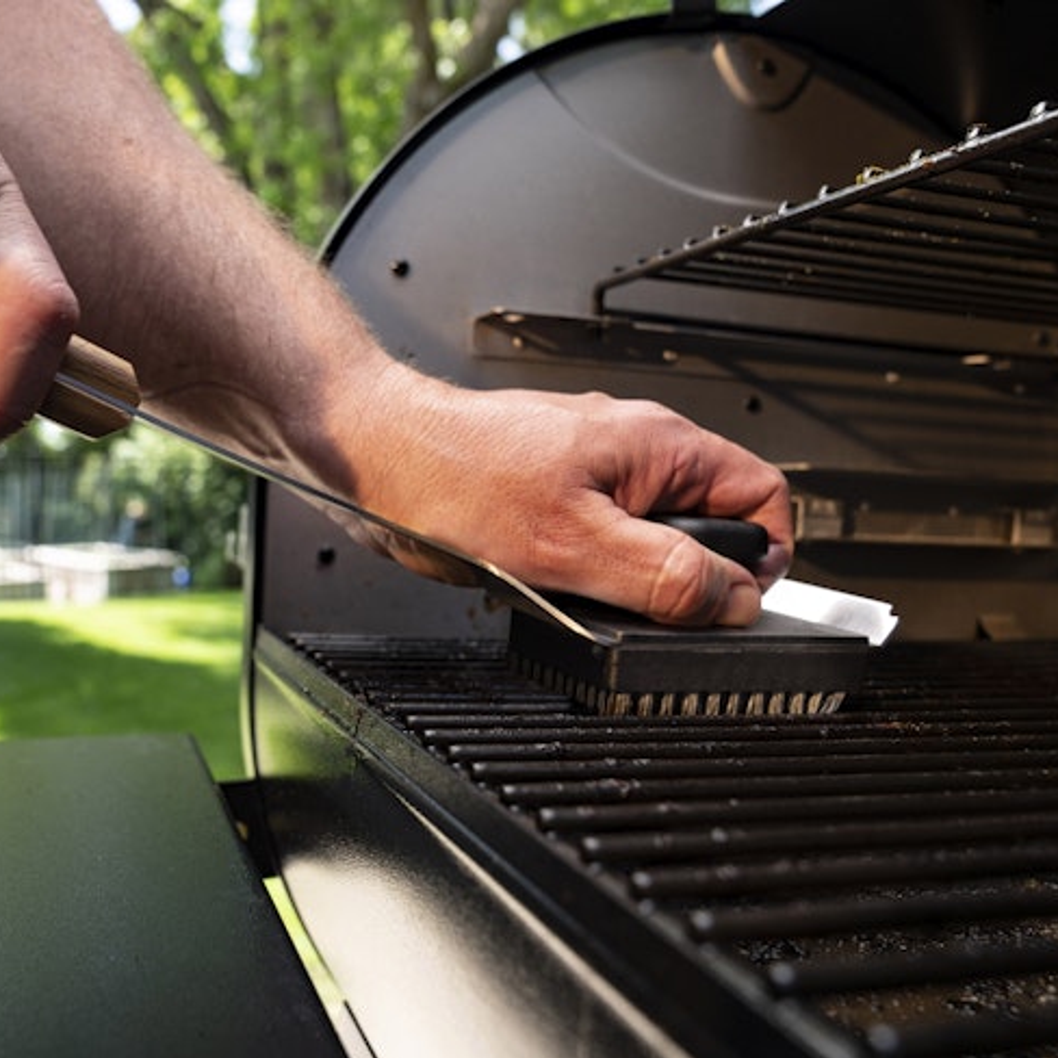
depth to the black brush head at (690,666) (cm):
49.7
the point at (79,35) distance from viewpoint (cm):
59.9
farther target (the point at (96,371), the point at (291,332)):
point at (291,332)
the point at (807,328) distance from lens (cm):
74.4
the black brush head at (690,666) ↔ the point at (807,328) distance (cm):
32.0
